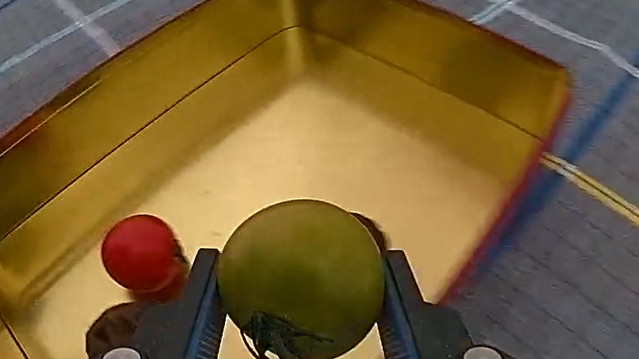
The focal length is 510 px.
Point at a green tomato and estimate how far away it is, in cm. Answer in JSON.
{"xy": [301, 280], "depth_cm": 9.9}
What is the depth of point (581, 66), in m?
0.268
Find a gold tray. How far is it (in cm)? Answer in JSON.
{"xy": [319, 5], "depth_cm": 28.1}
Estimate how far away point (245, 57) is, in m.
0.291
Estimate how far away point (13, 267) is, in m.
0.203
